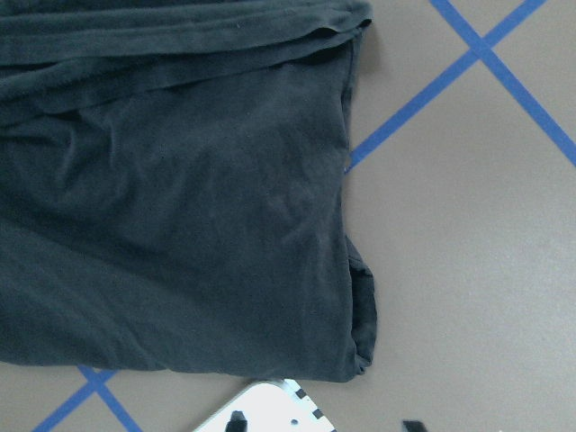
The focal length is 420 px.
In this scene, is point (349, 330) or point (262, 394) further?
point (262, 394)

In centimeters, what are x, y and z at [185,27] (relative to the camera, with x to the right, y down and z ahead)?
(-7.0, -12.7, 28.2)

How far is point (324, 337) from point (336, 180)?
0.364ft

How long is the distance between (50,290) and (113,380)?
0.09m

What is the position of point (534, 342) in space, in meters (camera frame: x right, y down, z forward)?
(0.172, 0.090, 0.292)

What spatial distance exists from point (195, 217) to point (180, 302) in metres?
0.06

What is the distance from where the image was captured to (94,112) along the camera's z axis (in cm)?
29.9

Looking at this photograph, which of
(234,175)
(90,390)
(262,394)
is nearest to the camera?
(234,175)

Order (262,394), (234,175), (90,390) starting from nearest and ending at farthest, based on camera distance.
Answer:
1. (234,175)
2. (262,394)
3. (90,390)

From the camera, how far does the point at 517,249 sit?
0.29 meters

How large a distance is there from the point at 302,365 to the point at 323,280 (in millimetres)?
64

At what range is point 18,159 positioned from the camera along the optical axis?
0.31 m

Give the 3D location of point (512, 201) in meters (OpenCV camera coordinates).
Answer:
(0.156, -0.009, 0.291)

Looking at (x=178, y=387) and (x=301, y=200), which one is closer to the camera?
(x=301, y=200)

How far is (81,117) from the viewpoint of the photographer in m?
0.30

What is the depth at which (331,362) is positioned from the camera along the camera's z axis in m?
0.29

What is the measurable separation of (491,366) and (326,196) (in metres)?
0.17

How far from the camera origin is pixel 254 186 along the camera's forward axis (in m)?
0.29

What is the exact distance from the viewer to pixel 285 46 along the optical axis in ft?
0.93

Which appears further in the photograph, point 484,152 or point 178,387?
point 178,387

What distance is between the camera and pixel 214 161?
288 millimetres

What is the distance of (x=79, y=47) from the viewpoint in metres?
0.29

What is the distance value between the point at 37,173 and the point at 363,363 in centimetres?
27.8
